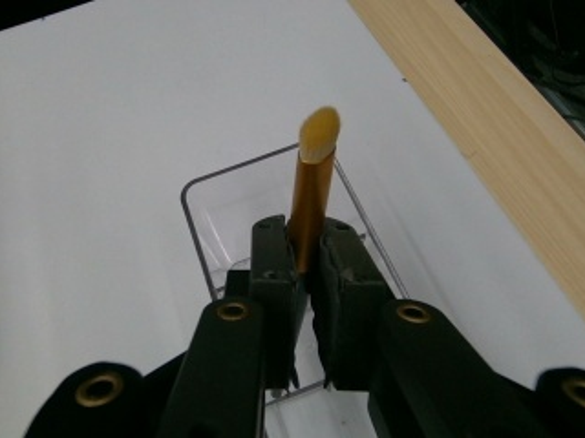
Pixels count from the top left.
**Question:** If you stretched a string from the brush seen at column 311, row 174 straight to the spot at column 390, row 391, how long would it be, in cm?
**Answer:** about 4.3 centimetres

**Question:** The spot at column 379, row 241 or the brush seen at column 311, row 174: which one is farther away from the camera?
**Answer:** the spot at column 379, row 241

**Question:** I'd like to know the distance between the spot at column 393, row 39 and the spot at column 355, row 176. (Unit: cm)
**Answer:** about 16.3 centimetres

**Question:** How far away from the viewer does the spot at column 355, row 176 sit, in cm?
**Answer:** about 27.2 centimetres

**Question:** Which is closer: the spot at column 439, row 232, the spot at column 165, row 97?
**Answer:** the spot at column 439, row 232

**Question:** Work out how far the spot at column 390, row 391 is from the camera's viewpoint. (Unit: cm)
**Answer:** about 6.8 centimetres

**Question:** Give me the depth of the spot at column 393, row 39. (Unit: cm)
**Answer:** about 35.8 centimetres

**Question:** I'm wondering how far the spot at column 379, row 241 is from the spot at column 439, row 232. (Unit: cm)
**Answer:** about 3.9 centimetres

